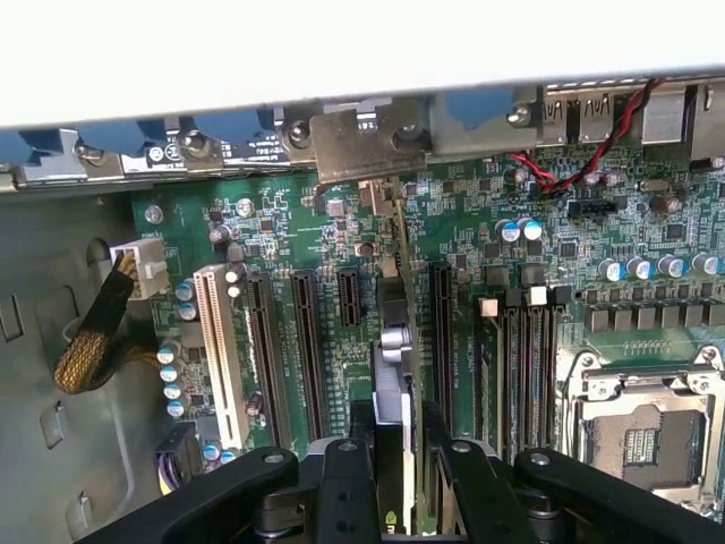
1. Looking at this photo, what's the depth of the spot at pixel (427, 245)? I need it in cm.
19.8 cm.
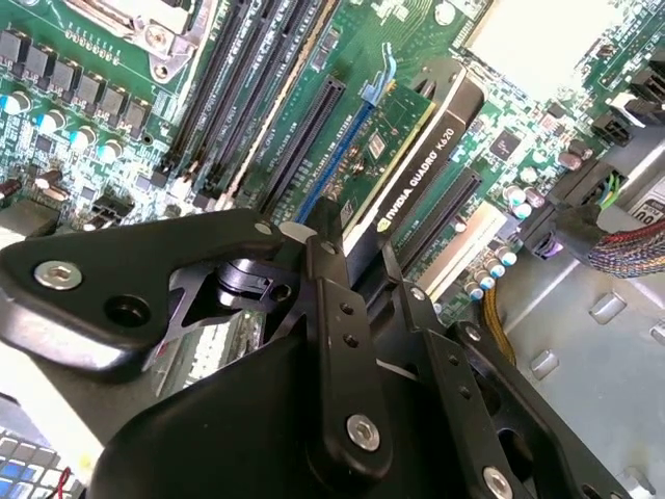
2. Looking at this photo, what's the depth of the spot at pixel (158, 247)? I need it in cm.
8.3 cm.
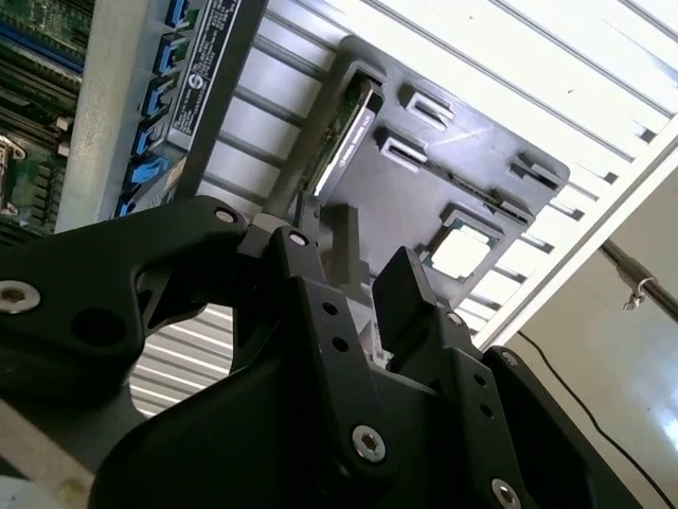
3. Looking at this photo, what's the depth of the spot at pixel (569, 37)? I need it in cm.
30.3 cm.
